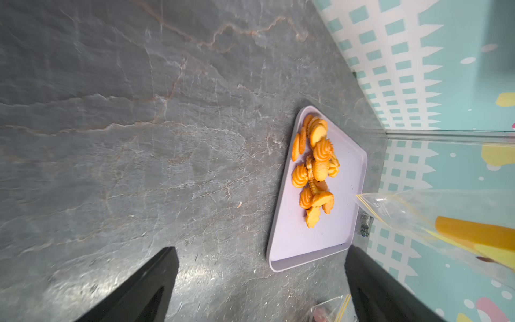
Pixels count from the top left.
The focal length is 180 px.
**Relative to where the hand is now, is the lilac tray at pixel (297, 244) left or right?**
Should be right.

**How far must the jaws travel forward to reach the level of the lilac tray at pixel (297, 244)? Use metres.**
Around 0.179 metres to go.

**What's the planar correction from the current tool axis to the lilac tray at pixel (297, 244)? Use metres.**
Move the gripper 0.075 metres right and 0.215 metres down.

